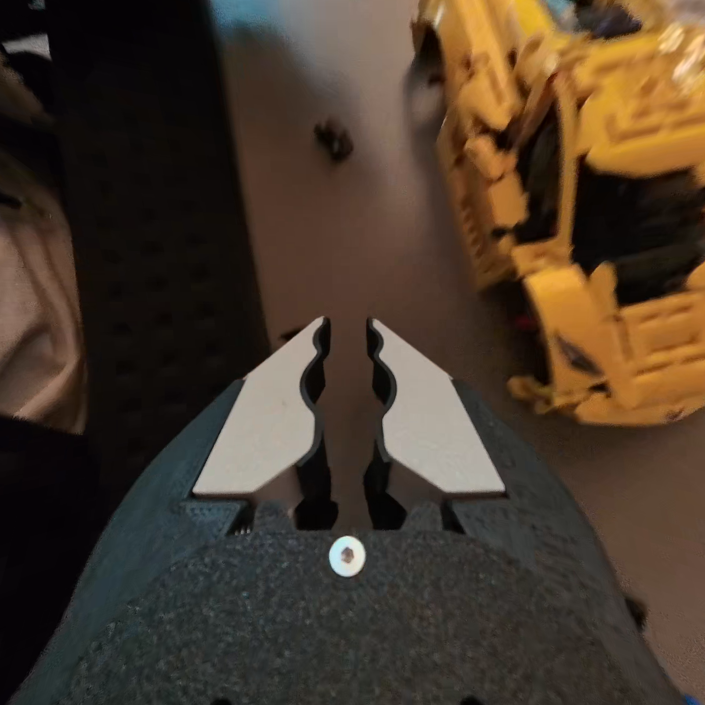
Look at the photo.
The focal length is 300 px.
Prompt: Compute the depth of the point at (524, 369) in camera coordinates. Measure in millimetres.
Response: 177 mm

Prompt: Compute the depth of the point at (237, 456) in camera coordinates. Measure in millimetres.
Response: 71 mm

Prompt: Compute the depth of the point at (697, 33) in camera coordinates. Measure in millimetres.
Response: 125 mm

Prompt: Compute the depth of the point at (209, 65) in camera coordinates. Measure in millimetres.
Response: 191 mm

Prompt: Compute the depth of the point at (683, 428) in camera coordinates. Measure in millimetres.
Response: 170 mm

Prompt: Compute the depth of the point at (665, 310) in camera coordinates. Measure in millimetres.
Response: 137 mm

